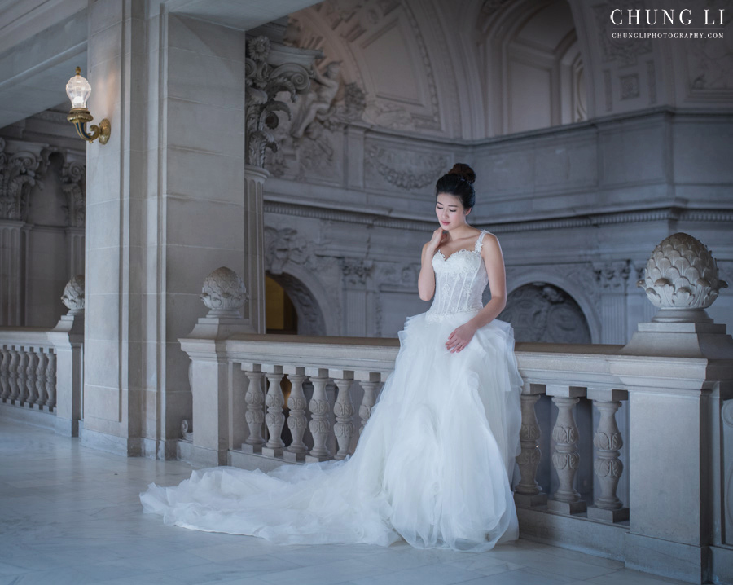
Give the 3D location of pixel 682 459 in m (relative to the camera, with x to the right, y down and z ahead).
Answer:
(1.41, 0.75, 3.78)

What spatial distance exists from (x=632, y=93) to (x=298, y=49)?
31.4 ft

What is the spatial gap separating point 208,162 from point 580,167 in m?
10.7

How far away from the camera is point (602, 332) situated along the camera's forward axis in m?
16.0

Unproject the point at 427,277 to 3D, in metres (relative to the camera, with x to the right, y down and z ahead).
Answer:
(0.34, -0.08, 4.71)

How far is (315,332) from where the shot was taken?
53.7 ft

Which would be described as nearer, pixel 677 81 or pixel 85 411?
pixel 85 411

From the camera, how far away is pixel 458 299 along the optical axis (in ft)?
15.0

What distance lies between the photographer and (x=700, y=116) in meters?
15.5

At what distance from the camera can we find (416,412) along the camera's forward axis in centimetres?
437

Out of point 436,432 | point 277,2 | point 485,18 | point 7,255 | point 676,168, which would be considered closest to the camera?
point 436,432

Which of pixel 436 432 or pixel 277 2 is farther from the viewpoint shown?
pixel 277 2

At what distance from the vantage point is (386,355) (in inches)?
206

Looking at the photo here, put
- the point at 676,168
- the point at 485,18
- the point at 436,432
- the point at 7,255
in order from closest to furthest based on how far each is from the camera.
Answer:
the point at 436,432 < the point at 7,255 < the point at 676,168 < the point at 485,18

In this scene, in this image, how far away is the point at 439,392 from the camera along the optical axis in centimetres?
438

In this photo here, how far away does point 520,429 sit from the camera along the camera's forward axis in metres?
4.55

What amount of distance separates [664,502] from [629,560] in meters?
0.34

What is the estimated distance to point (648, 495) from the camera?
3.89 metres

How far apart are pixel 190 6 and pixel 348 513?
478 cm

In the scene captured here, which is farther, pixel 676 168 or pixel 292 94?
pixel 676 168

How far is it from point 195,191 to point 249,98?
120cm

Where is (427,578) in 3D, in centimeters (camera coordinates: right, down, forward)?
(27, 126, 372)

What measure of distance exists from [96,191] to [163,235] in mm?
997
